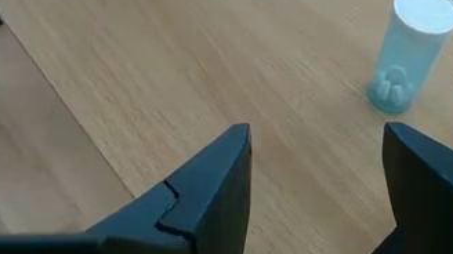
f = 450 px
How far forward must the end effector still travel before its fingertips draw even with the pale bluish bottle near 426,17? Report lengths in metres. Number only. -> 0.073
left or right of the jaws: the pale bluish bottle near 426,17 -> right
